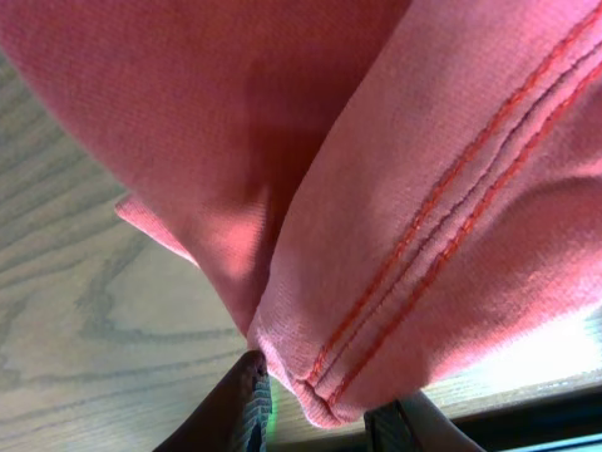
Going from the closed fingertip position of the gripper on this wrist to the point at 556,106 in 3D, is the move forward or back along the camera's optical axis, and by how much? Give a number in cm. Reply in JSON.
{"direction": "back", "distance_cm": 2.7}

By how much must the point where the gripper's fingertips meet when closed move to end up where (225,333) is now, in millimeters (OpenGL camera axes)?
(-38, -16, -96)

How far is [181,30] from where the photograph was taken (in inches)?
3.69

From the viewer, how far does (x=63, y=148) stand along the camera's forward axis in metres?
0.130

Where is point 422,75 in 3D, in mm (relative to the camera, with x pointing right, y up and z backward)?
(23, 28, -75)

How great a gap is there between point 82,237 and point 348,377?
0.117 metres

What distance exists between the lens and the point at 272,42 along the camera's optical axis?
95 millimetres

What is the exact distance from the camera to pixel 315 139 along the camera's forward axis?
0.349ft

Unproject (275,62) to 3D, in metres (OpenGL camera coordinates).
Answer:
(-0.006, 0.039, -0.097)

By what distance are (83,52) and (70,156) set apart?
47 mm

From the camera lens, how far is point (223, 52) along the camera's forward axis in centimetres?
9.6

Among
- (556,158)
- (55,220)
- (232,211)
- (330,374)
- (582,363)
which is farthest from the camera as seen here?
(582,363)

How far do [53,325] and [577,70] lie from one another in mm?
221

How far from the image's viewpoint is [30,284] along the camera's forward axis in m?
0.176

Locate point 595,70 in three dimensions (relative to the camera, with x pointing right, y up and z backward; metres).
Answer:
(0.049, 0.026, -0.065)

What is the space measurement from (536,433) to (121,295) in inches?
8.79

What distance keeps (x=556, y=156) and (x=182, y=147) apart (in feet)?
0.282

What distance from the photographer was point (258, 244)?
0.120 m

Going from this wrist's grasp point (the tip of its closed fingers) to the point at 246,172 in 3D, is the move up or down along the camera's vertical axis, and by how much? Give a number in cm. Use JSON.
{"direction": "up", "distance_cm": 4.8}

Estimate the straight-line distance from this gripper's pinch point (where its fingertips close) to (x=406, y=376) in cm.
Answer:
2.4

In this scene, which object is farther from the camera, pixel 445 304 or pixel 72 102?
pixel 72 102

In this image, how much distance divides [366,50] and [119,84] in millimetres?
59

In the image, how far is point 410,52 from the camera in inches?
2.99

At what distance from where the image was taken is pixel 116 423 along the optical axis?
266mm

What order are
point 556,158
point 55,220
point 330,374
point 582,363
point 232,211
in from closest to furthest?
1. point 556,158
2. point 330,374
3. point 232,211
4. point 55,220
5. point 582,363

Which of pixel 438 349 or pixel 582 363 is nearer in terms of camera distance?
pixel 438 349

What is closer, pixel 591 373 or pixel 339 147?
pixel 339 147
